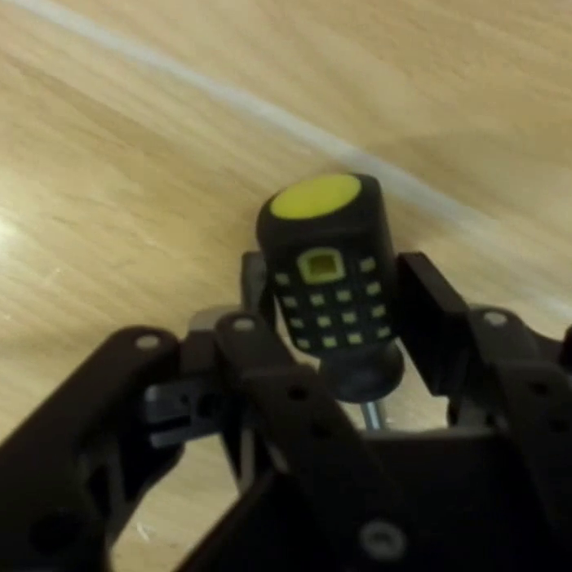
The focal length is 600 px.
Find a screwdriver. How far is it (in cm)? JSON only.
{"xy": [322, 226], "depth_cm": 14.6}
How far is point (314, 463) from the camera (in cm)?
8.3
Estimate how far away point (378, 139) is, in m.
0.155
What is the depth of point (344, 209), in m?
0.148
